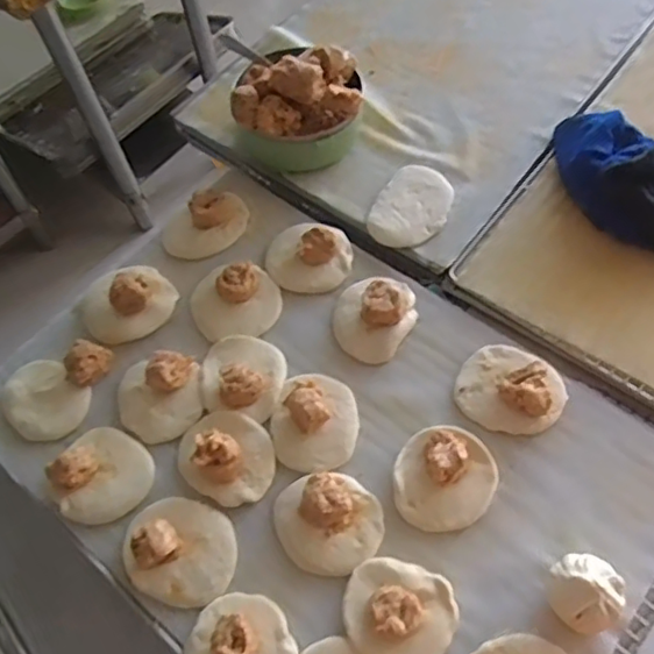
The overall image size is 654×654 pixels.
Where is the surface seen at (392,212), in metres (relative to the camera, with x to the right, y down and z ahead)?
(0.070, -0.122, 0.736)

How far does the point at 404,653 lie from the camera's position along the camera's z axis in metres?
0.526

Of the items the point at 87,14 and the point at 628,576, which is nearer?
the point at 628,576

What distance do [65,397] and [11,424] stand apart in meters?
0.056

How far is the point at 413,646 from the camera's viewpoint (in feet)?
1.729

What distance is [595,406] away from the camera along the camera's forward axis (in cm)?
62.5

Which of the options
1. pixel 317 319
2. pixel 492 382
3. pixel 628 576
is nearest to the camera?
pixel 628 576

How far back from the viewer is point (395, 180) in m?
0.761

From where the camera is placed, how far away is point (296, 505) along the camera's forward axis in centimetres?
58.8

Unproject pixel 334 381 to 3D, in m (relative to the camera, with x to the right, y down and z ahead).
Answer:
(0.007, 0.051, 0.647)

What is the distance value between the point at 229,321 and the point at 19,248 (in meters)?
1.267

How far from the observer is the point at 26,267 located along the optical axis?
1762mm

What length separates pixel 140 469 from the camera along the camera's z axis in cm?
62.0

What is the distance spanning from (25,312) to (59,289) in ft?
0.344

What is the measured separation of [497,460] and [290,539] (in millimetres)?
191

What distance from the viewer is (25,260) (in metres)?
1.761

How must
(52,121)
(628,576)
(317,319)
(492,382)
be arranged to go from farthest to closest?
(52,121) → (317,319) → (492,382) → (628,576)

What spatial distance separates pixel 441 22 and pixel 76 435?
66.7 cm

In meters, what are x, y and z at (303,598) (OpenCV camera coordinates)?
(-0.019, 0.222, 0.562)

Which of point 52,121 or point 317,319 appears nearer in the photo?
point 317,319

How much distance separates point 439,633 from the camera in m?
0.530

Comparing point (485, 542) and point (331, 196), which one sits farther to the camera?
point (331, 196)

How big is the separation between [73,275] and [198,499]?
1364 millimetres
